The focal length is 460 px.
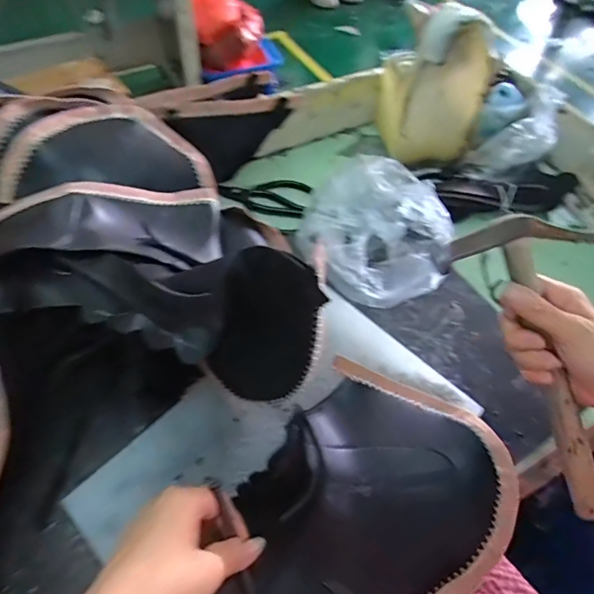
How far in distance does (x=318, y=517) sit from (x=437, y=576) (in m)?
0.096

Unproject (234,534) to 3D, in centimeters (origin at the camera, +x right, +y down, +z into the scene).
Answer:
(-4.3, 16.5, 32.7)

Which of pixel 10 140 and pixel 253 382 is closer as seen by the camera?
pixel 253 382

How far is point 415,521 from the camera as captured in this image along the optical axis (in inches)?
14.13

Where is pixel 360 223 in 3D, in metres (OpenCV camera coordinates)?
(0.075, -0.086, 0.530)

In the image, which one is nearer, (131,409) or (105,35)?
(131,409)

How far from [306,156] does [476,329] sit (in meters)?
0.355

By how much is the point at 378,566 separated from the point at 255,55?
182.9cm

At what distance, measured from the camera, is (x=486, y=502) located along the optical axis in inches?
14.10

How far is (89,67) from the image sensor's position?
1234 mm

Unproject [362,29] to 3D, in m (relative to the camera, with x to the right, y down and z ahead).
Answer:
(0.356, -1.448, 2.413)

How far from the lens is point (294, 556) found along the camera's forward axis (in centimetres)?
33.8

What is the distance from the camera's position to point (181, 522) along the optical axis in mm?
291

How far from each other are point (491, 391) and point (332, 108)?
0.452 m

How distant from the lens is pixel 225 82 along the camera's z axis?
0.549 metres

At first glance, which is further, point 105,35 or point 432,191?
point 105,35

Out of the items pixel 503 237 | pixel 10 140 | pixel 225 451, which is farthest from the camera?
pixel 10 140

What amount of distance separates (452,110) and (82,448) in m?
0.581

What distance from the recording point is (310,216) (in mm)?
570

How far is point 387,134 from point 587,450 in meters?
0.470

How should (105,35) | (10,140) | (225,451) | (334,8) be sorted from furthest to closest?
(334,8), (105,35), (10,140), (225,451)

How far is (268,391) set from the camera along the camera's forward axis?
1.233 ft

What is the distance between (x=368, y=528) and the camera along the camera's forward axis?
1.168 ft
